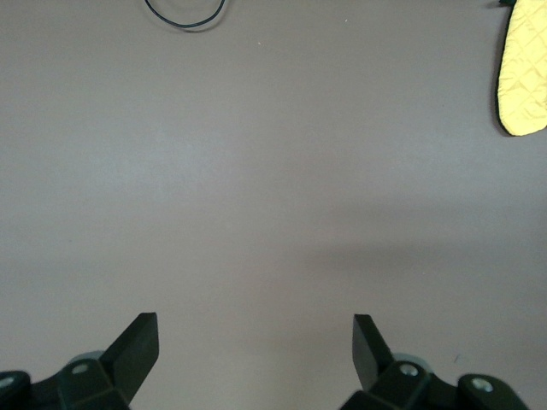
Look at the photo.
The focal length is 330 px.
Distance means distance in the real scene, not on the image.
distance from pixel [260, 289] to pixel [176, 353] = 20 centimetres.
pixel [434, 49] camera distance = 57 centimetres.
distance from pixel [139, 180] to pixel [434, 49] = 57 centimetres.
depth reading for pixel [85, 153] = 58 centimetres.
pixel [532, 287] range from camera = 61 centimetres.
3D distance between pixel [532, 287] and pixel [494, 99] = 35 centimetres.
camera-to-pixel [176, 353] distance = 61 centimetres.
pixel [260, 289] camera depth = 60 centimetres.
